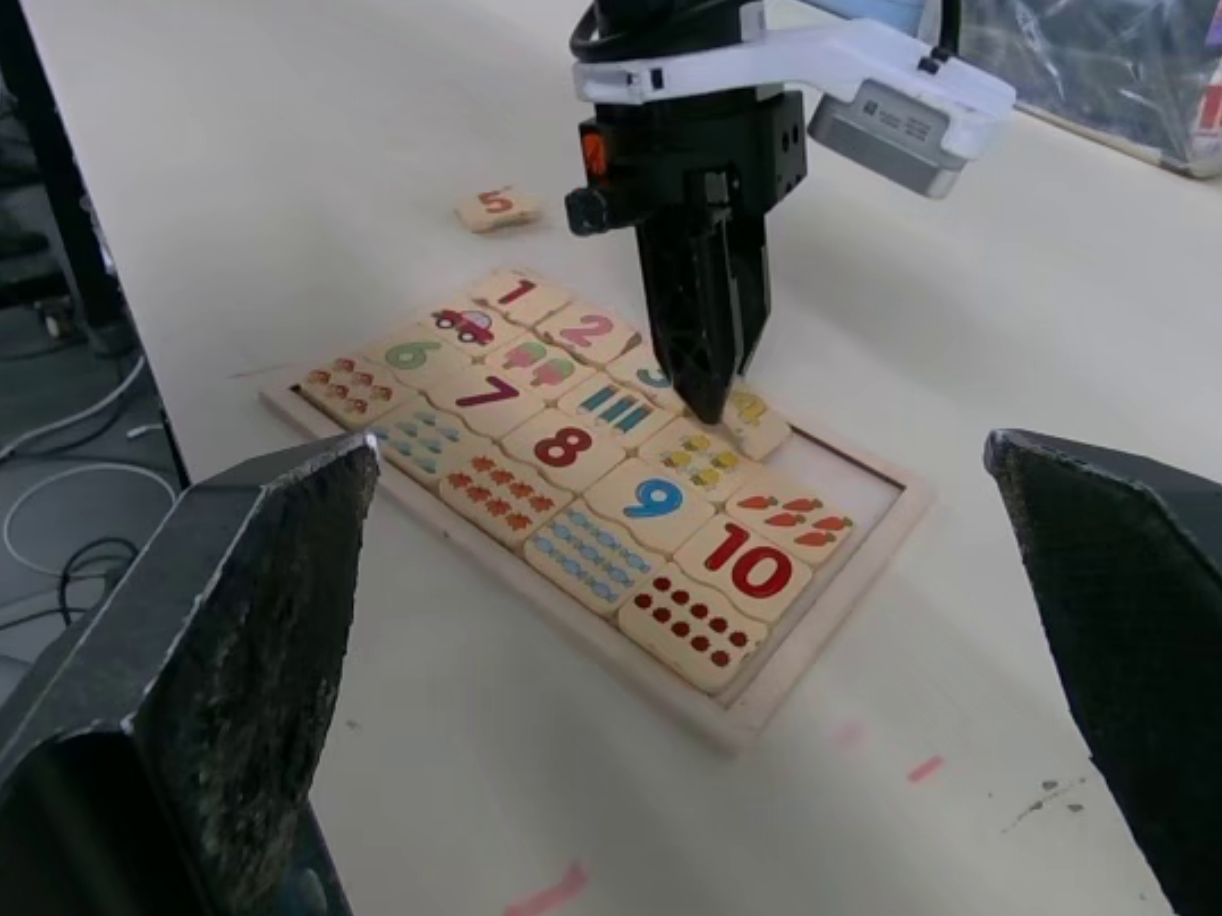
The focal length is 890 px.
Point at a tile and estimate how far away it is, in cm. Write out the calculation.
Position in the image: (581, 547)
Endpoints: (546, 525), (634, 589)
Span in pixels = sqrt((634 - 546)**2 + (589 - 525)**2) = 109 px
True span ~ 3.4 cm
Depth = focal length * true span / span in pixels = 890 * 3.4 / 109 = 27.8 cm
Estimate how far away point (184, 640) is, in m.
0.060
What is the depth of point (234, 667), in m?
0.066
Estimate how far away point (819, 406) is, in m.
0.333
